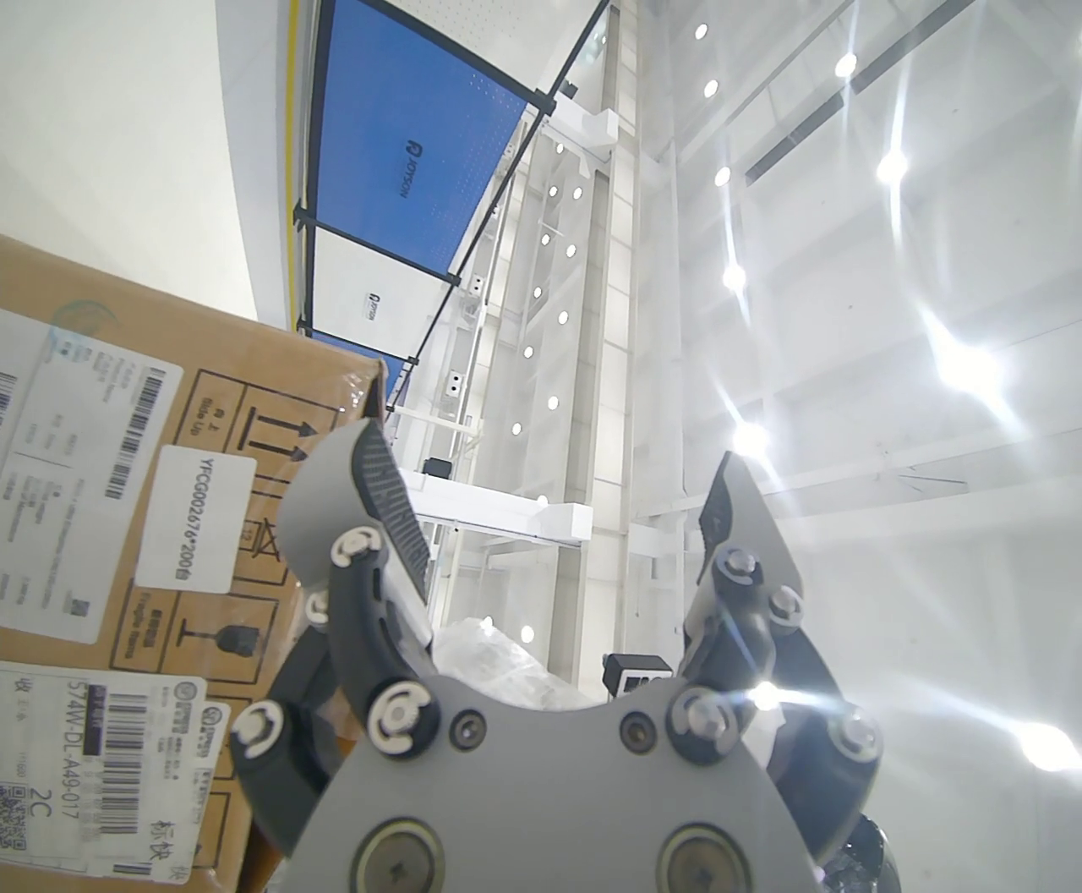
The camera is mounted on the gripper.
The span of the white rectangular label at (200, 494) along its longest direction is 4.2 centimetres.
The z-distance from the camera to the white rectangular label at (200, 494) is 12.3 centimetres.
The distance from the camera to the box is 13.4 centimetres.
